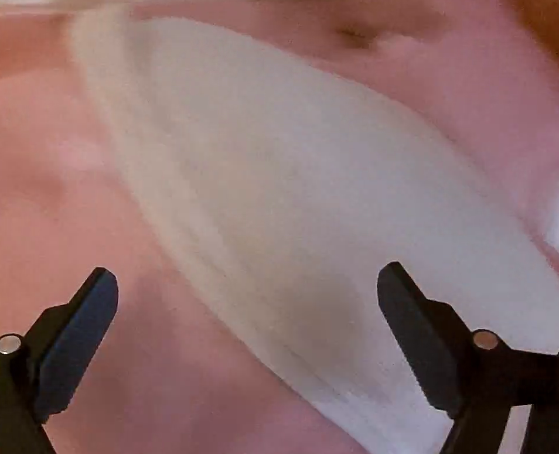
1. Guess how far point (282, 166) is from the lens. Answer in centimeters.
14.6 cm
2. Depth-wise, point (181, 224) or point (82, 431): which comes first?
point (82, 431)
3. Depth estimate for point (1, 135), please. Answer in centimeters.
10.9 cm
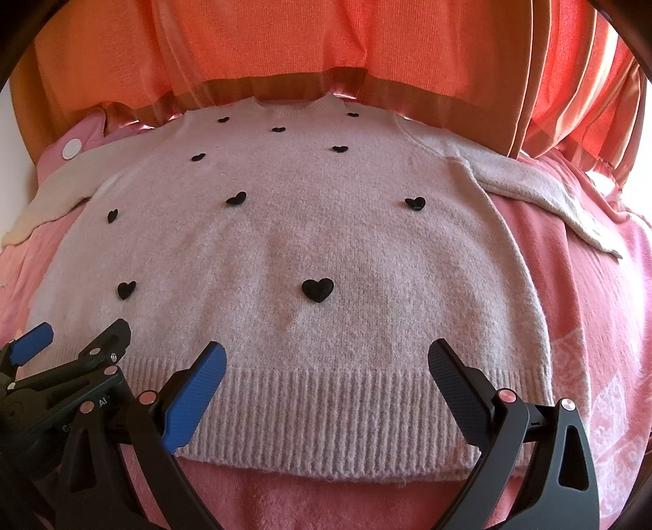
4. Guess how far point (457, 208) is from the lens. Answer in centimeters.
22.9 cm
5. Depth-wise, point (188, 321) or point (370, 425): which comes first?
point (370, 425)
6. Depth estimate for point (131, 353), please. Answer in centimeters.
13.5 cm
